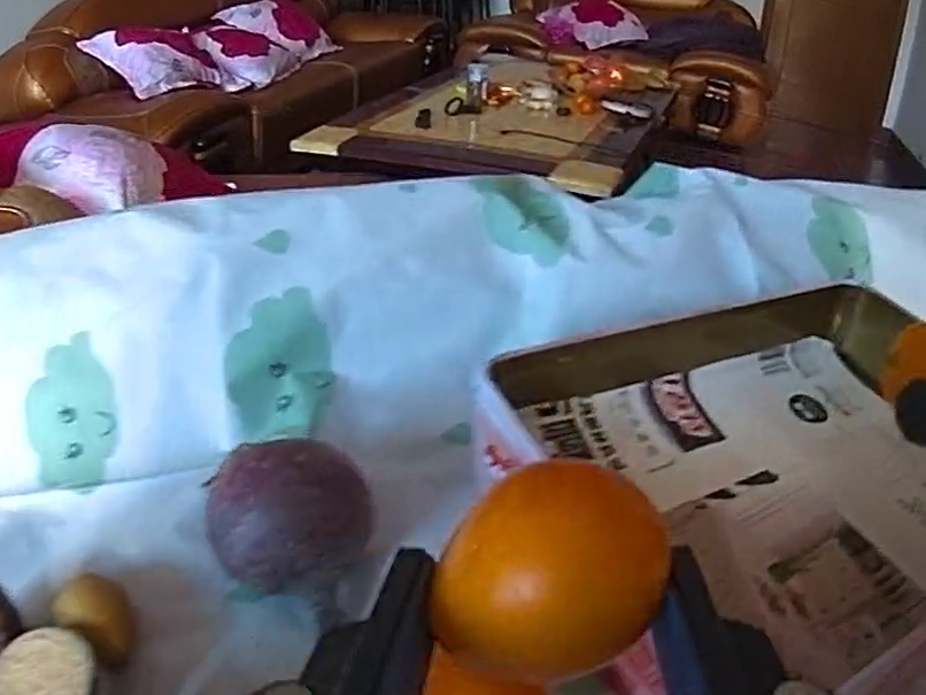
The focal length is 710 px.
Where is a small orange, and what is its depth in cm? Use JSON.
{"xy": [547, 587], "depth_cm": 9.9}
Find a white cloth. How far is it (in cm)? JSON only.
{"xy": [23, 406], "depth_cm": 22.5}
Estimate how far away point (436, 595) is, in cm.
10.8
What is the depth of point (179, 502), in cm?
22.0
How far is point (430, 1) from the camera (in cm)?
347.7
